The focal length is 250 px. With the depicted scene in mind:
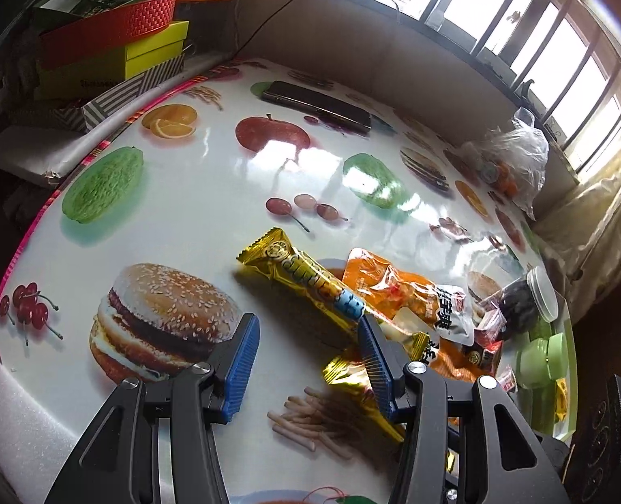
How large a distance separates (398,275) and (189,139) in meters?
0.227

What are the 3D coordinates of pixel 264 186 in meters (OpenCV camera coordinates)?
(-0.039, -0.055, 0.202)

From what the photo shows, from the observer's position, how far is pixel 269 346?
0.453ft

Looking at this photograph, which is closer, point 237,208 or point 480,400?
point 480,400

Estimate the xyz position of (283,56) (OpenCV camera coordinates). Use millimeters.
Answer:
(-56, -420, 411)

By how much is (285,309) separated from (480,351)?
162 mm

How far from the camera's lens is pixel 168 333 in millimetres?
121

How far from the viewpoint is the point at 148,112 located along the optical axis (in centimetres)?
21.2

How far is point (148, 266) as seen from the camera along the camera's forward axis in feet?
0.444

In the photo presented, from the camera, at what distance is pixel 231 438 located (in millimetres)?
102

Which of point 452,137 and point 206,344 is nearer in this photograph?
point 206,344

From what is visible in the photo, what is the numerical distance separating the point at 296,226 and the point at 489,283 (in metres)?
0.239

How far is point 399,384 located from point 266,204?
0.161m

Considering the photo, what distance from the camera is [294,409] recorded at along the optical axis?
122 millimetres

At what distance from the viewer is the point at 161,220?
0.155 metres

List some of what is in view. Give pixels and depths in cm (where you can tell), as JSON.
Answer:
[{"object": "plastic bag", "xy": [511, 155]}, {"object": "dark phone-like case", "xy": [316, 107], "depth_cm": 30.9}]

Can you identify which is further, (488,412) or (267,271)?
(267,271)

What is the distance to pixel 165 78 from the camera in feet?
0.900
